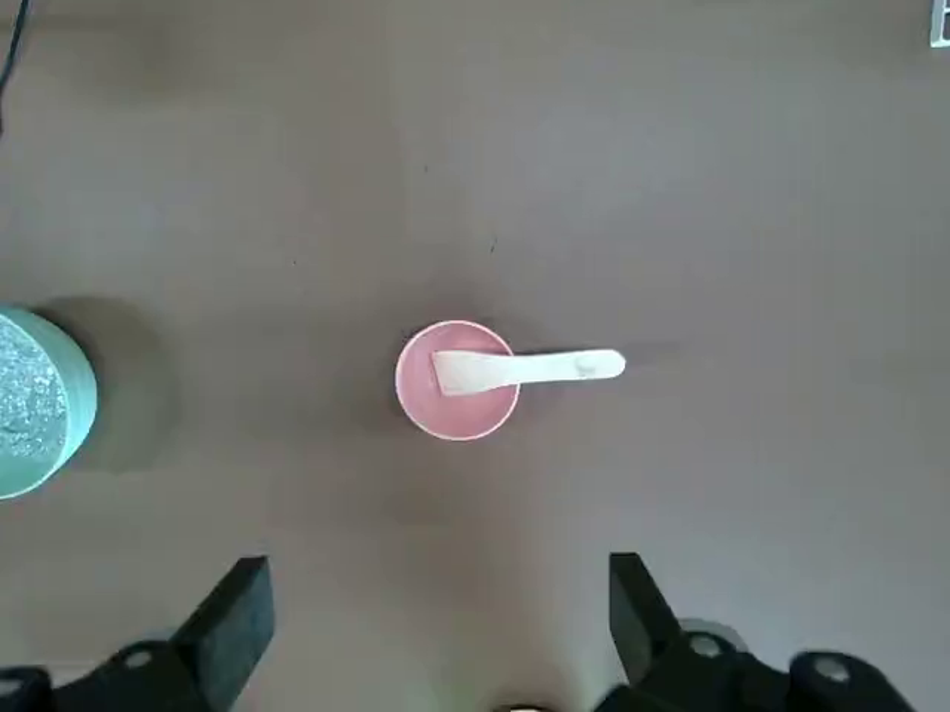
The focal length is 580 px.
| camera-to-wooden spoon at pixel (532, 368) distance | 53.5 centimeters |
| camera-to-pink bowl at pixel (457, 414) distance | 58.9 centimeters |
| gripper-frame in-plane gripper move to the wooden spoon at pixel (532, 368) | 5.8 centimeters right / 0.1 centimeters up |
